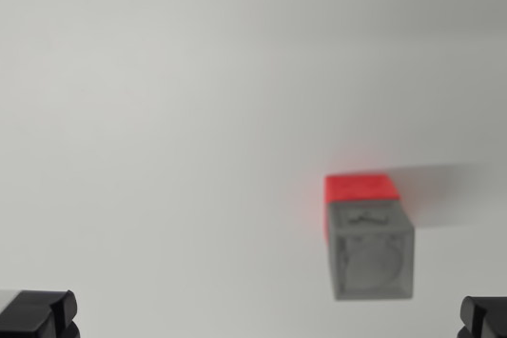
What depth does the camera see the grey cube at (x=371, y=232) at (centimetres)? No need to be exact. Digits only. 32
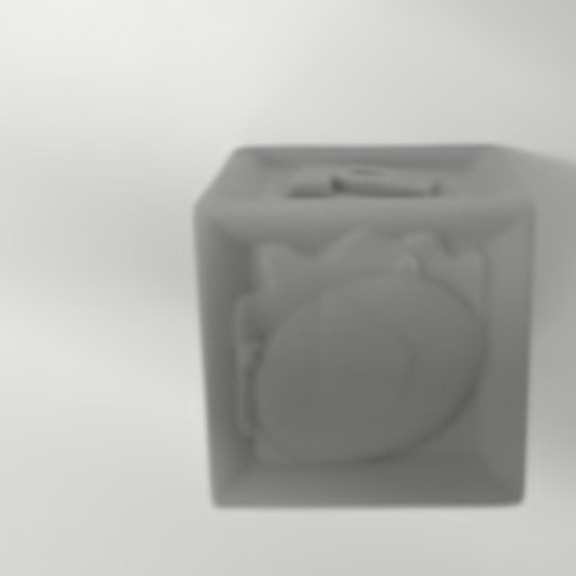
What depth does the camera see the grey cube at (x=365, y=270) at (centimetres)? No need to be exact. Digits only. 18
